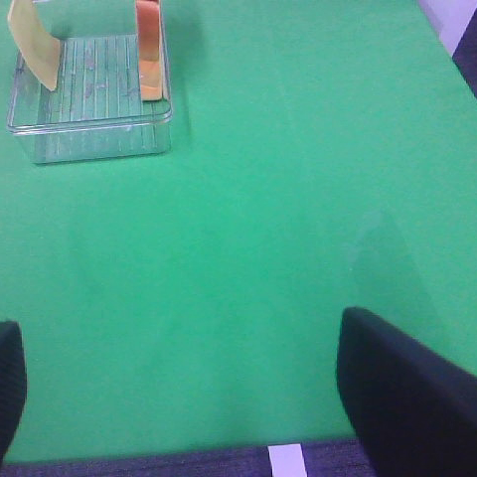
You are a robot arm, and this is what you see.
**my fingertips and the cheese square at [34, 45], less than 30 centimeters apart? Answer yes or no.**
No

